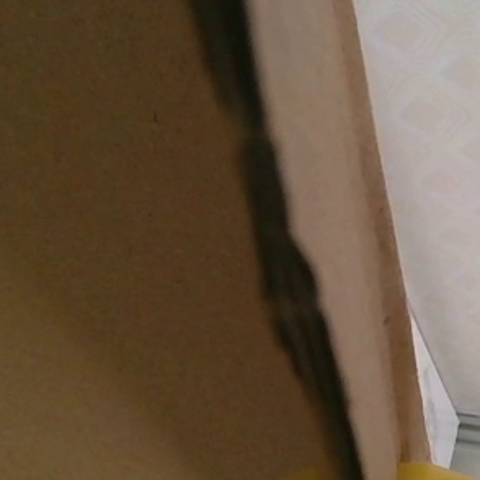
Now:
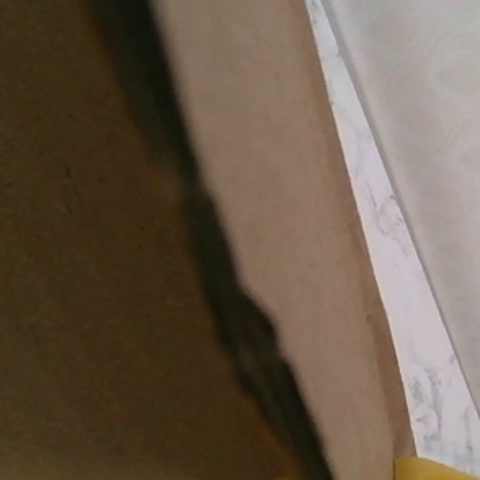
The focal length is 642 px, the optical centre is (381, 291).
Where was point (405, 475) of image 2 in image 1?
on the gripper
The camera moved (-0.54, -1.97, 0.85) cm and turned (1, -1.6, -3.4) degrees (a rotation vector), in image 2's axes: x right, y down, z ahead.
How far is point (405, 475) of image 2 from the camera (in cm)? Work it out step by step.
Same point in image 1: it moves with the camera, so can't triangulate
Depth ≈ 8.3 cm
